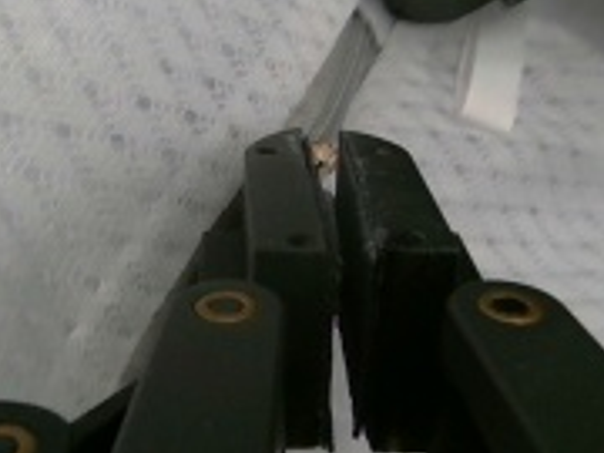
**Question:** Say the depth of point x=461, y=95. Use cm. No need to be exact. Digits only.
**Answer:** 15

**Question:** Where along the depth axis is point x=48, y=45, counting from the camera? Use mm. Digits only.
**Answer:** 107

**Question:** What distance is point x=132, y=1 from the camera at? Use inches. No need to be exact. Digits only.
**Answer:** 5

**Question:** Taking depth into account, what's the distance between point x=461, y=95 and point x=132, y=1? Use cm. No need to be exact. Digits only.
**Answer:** 7

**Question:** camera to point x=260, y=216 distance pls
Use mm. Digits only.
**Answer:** 83

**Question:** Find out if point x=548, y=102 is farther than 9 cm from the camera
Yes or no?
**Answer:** Yes.

